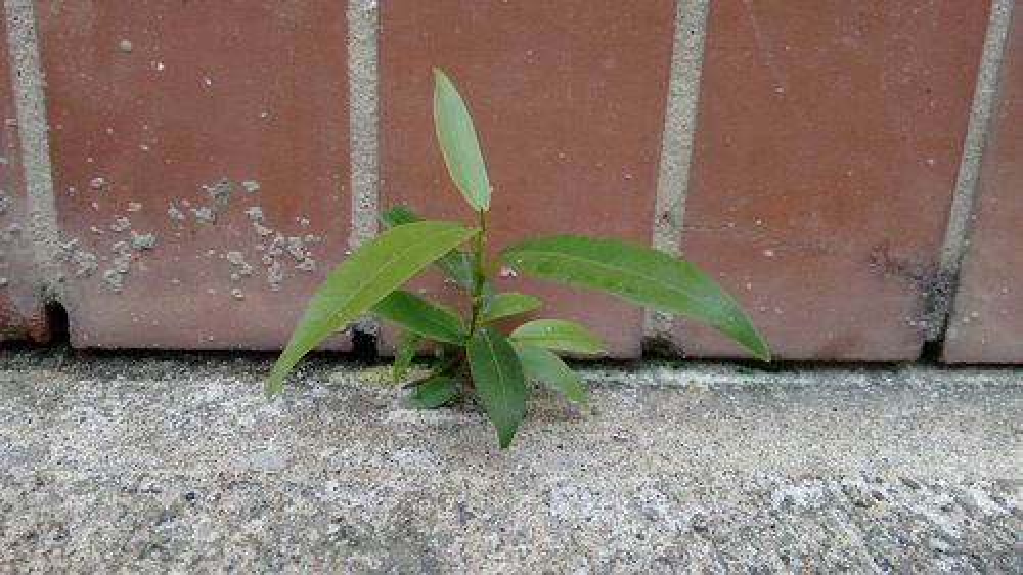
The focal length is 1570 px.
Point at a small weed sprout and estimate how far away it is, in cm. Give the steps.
Pixel: (475, 271)
Edges: (320, 287), (741, 312)
Span in the image = √((741 - 320)² + (312 - 287)²) = 422 px
True span ≈ 9.0 cm
Depth = focal length × true span / span in the image = 1570 × 9.0 / 422 = 33.5 cm
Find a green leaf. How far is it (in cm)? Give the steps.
Pixel: (635, 279)
Edges: (510, 246), (770, 352)
Span in the image = √((770 - 510)² + (352 - 246)²) = 281 px
True span ≈ 5.6 cm
Depth = focal length × true span / span in the image = 1570 × 5.6 / 281 = 31.3 cm
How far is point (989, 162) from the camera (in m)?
0.376
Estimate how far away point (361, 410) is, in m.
0.359
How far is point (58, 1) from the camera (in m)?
0.354
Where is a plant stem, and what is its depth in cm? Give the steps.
Pixel: (479, 269)
Edges: (473, 332), (481, 209)
Span in the image = √((481 - 473)² + (332 - 209)²) = 123 px
True span ≈ 2.7 cm
Depth = focal length × true span / span in the image = 1570 × 2.7 / 123 = 34.5 cm
